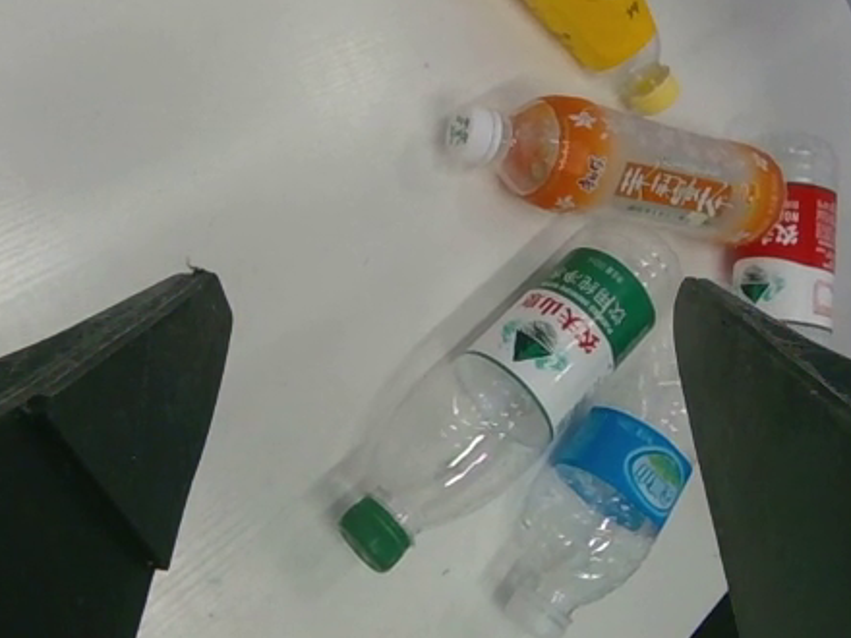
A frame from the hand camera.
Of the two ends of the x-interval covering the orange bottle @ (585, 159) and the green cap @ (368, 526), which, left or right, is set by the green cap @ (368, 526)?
Left
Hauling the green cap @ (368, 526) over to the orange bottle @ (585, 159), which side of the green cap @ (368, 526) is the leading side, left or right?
Right
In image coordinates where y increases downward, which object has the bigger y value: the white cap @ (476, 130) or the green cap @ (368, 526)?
The green cap
